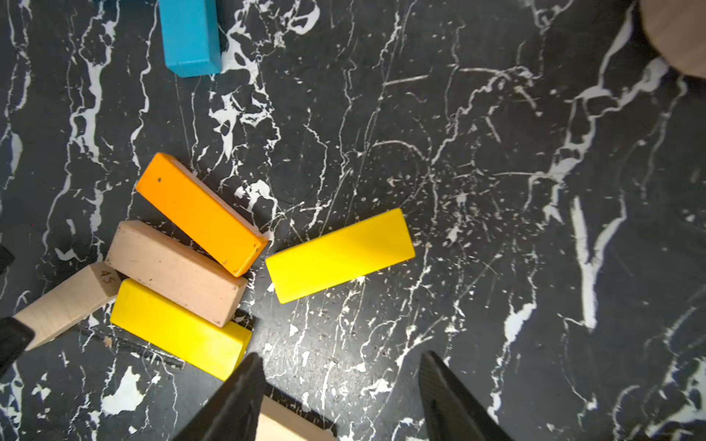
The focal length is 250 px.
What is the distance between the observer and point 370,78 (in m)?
0.159

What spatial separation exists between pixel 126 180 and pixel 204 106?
0.249ft

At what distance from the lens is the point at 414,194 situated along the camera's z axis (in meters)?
0.162

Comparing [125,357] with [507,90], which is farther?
[125,357]

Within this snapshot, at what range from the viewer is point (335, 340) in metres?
0.172

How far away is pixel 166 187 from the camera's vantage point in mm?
159

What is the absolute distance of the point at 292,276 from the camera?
0.508 feet

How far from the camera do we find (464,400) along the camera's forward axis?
0.071 meters

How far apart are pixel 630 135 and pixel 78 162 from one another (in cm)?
36.7

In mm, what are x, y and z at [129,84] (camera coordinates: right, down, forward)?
(-147, -89, 170)

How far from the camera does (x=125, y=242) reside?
162 mm

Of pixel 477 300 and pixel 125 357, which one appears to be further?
pixel 125 357

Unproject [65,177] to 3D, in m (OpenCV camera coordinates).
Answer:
(-0.200, -0.031, 0.178)

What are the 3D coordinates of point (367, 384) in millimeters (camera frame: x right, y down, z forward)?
(17, 105, 173)

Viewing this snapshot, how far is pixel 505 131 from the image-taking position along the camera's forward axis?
15.6 centimetres

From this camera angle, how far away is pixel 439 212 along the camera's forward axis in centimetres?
16.2

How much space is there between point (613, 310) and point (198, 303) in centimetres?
27.0

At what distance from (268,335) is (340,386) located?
0.201 feet

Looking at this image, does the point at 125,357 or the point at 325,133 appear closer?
the point at 325,133

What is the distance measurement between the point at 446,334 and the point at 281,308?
11.5 cm

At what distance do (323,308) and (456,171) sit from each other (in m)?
0.123
